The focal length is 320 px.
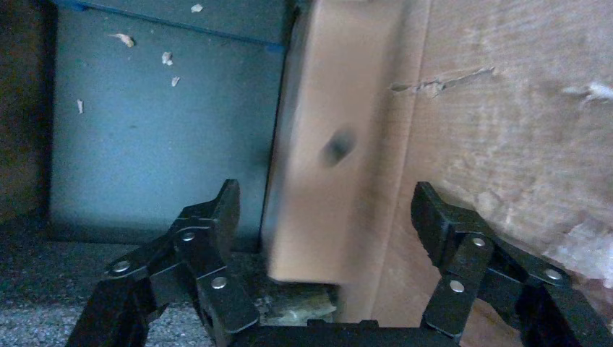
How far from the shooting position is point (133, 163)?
0.26 meters

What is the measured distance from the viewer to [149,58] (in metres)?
0.24

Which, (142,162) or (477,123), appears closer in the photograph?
(477,123)

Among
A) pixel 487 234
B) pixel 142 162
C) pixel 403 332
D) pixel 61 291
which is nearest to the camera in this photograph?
pixel 403 332

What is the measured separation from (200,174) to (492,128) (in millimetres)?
221

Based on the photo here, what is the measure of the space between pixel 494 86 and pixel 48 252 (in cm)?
30.0

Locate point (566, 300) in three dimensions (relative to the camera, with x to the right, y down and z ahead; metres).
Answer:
(0.068, 0.032, 0.082)

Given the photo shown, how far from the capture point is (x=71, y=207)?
25.4 centimetres

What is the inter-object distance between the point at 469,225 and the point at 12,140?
0.29 metres

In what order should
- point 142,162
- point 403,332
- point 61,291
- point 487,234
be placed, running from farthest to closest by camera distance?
1. point 142,162
2. point 61,291
3. point 487,234
4. point 403,332

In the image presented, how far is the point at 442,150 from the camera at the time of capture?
0.15m

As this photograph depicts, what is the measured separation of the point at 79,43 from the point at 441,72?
0.25 meters

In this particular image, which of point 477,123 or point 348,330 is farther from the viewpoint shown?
point 477,123

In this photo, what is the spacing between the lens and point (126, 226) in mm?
266

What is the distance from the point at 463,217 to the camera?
0.12 meters

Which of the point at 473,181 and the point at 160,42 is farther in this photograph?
the point at 160,42

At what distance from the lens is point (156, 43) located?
0.790ft

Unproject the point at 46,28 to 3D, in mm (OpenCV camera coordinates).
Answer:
(-187, -106, 223)

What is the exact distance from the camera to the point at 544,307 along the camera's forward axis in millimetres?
86

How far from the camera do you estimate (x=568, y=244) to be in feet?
0.32

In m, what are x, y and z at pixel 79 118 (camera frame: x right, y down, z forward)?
(-0.178, -0.045, 0.242)

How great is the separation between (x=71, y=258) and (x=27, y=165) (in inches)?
3.07
